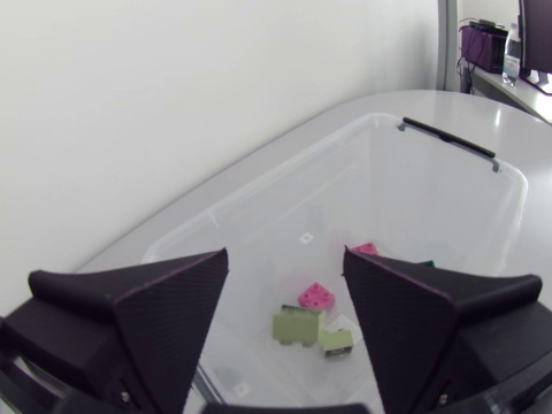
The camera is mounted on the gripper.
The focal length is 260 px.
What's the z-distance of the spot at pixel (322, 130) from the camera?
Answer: The camera is 60.4 centimeters from the spot at pixel (322, 130).
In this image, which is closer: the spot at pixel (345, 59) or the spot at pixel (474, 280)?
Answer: The spot at pixel (474, 280) sits closer.
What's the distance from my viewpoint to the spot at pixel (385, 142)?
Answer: About 26.4 centimeters.
